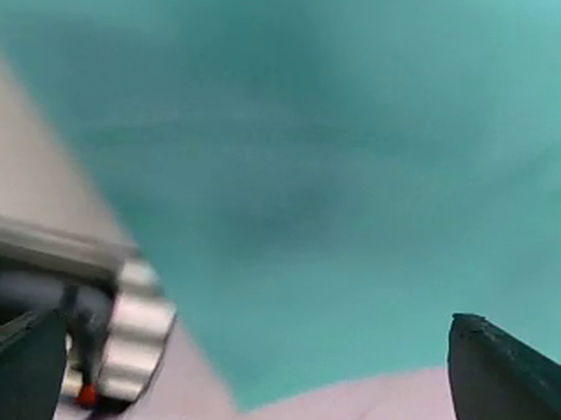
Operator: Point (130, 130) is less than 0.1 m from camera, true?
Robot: No
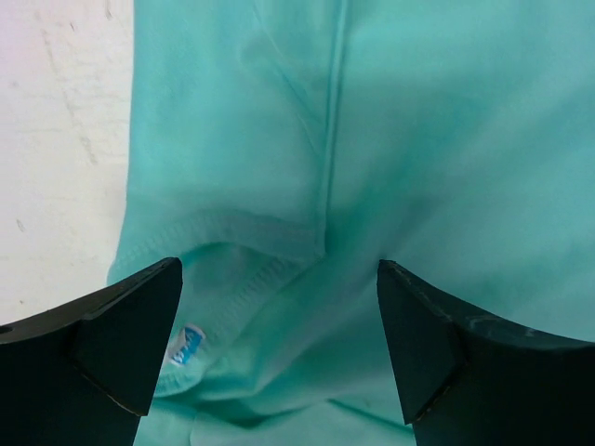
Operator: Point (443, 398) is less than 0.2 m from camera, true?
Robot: Yes
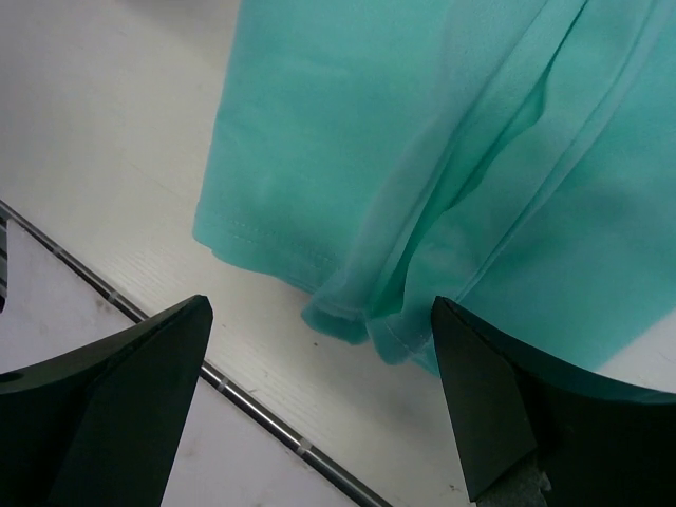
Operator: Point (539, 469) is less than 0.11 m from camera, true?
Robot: Yes
